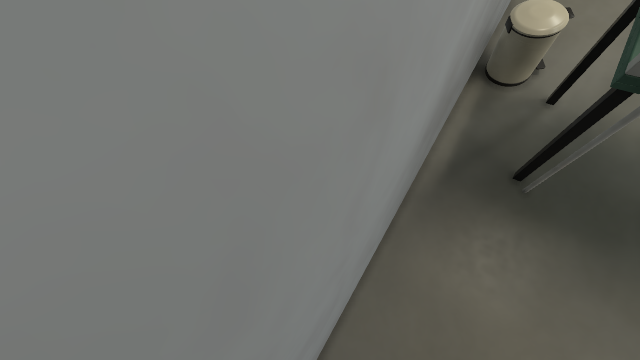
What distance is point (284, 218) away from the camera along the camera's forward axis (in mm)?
265

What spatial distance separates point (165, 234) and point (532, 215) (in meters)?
1.62

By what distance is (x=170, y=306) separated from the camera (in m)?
0.17

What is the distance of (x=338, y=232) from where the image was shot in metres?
0.49

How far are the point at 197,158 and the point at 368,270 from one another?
135.0cm

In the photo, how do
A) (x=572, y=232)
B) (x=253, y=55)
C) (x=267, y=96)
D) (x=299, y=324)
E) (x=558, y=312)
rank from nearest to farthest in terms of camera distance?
(x=253, y=55)
(x=267, y=96)
(x=299, y=324)
(x=558, y=312)
(x=572, y=232)

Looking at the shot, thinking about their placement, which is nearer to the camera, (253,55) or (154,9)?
(154,9)

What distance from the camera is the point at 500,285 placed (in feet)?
4.02

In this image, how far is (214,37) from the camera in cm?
11.9

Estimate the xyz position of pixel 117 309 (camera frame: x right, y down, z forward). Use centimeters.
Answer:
(-10.6, 6.8, 14.0)

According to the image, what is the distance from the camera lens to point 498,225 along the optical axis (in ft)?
4.33

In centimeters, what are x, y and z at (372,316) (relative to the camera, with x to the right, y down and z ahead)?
(25.3, 65.8, 128.3)

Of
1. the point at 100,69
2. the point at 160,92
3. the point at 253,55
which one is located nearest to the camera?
the point at 100,69

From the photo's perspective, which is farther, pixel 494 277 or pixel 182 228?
pixel 494 277

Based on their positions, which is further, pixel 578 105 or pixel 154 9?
pixel 578 105

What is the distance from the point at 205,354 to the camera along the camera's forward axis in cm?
24.9

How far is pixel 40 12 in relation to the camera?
7.3cm

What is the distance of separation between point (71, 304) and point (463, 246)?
4.852ft

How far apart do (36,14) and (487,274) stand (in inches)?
60.71

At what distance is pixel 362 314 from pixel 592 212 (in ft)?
3.92

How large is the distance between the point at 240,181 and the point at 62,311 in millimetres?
103

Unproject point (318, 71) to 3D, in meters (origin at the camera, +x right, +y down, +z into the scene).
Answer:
(-0.001, -0.082, 0.202)

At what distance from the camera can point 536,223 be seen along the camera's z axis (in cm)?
129.0
